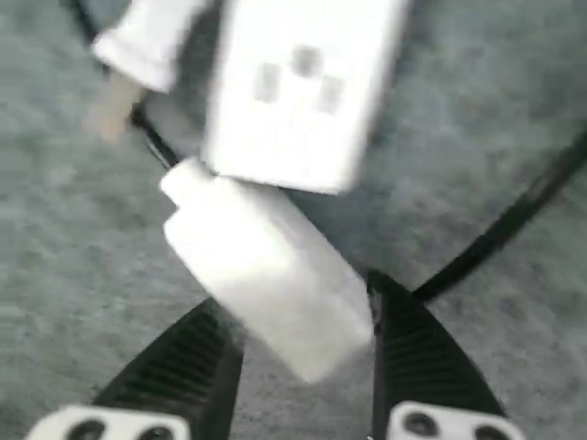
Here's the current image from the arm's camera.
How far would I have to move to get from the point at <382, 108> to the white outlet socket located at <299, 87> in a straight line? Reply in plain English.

Straight-line distance, the point at <382, 108> to the white outlet socket located at <299, 87>: 30 millimeters.

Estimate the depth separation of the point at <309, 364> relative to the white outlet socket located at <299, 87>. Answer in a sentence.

In this image, the point at <309, 364> is behind the white outlet socket located at <299, 87> by roughly 25 millimeters.

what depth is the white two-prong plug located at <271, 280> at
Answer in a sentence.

The white two-prong plug located at <271, 280> is at a depth of 94 millimeters.

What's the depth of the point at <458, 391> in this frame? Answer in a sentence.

The point at <458, 391> is at a depth of 83 millimeters.

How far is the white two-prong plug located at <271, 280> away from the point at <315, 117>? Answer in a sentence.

The white two-prong plug located at <271, 280> and the point at <315, 117> are 38 millimeters apart.

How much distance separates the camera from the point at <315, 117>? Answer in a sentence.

The distance from the camera to the point at <315, 117> is 78 millimeters.

